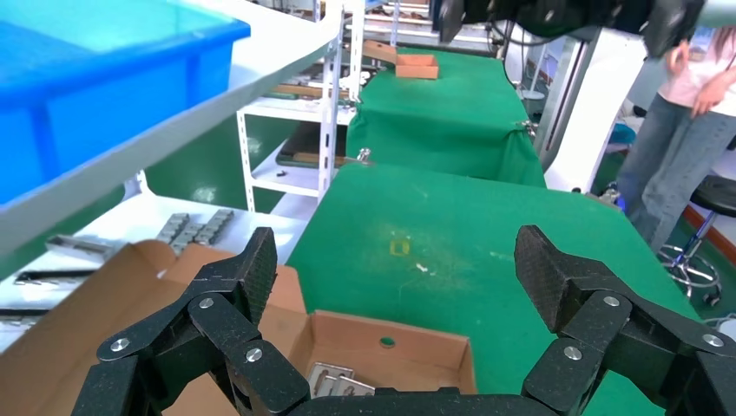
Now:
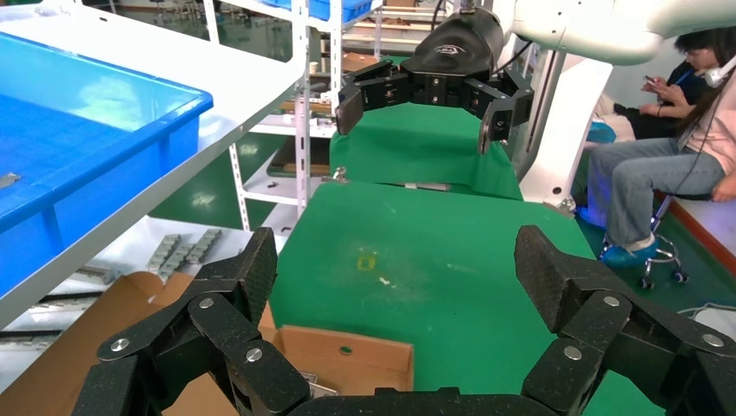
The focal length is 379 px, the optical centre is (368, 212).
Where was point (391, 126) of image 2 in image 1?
[413, 113]
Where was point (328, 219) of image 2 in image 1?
[354, 200]
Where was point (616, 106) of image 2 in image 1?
[636, 108]
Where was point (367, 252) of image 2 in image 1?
[400, 236]
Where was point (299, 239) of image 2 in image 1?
[322, 221]
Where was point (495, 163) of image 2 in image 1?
[520, 156]
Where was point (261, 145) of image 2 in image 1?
[268, 136]
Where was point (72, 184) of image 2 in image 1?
[76, 80]
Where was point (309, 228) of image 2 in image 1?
[334, 209]
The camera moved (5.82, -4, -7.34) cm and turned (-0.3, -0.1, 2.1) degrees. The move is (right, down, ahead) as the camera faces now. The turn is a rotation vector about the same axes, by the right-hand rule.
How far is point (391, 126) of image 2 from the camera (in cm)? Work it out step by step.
Match in image 1: (413, 113)
Lens distortion: small
With the camera's turn undone = (413, 113) rotated by (0.3, 0.1, -2.1) degrees = (410, 109)
Disparity in x = 410 - 391 = 19 px
Pixels from centre = 410 - 368 = 42 px
Depth = (focal length * move right - pixels from centre * move ahead) / disparity = (379 * 5.82 - 42 * (-7.34)) / 19 = (2205.78 - (-308.28)) / 19 = 2514.06 / 19 = 132.3 cm
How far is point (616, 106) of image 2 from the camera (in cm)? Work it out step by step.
Match in image 1: (636, 108)
Lens distortion: small
With the camera's turn undone = (636, 108) rotated by (0.3, 0.1, -2.1) degrees = (633, 96)
Disparity in x = 633 - 616 = 17 px
Pixels from centre = 633 - 368 = 265 px
Depth = (focal length * move right - pixels from centre * move ahead) / disparity = (379 * 5.82 - 265 * (-7.34)) / 17 = (2205.78 - (-1945.1)) / 17 = 4150.88 / 17 = 244.2 cm
